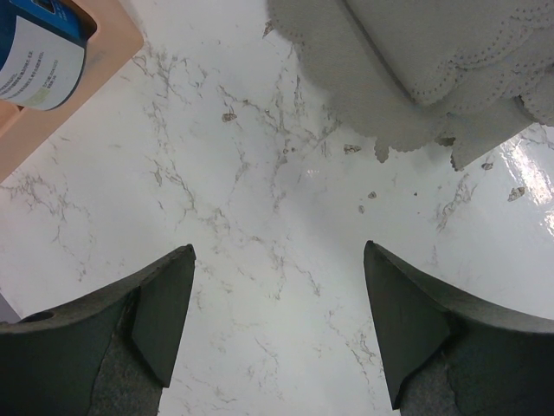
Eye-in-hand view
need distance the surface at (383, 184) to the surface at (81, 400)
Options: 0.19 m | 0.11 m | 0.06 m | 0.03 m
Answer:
0.19 m
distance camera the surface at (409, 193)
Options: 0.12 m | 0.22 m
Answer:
0.22 m
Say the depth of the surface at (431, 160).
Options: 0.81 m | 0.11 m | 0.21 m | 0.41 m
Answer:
0.21 m
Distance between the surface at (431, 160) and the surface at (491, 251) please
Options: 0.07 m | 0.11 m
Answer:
0.07 m
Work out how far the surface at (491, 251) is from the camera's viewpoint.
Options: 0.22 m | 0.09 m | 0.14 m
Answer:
0.22 m
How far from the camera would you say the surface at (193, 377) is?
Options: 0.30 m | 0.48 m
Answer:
0.30 m
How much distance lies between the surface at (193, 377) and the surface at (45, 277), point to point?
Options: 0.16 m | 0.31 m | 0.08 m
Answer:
0.16 m
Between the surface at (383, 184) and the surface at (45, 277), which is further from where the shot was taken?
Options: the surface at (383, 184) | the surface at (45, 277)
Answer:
the surface at (45, 277)
